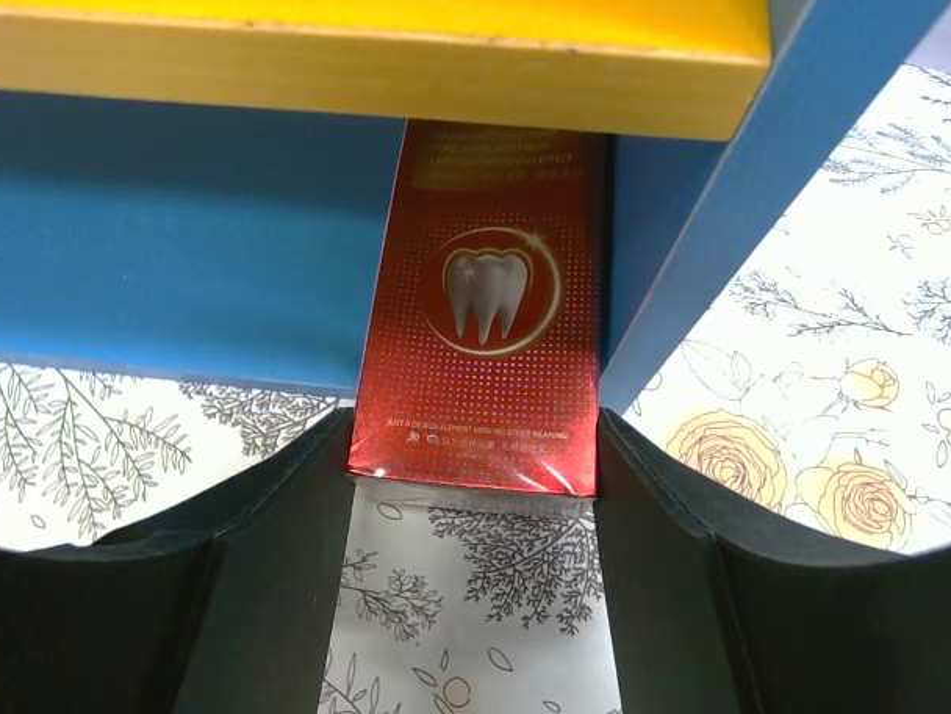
Prompt: What's the lateral misalignment of the red box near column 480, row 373 relative to the jaws? Answer in a sentence.
Response: The left/right displacement of the red box relative to the tool tip is 2 millimeters right.

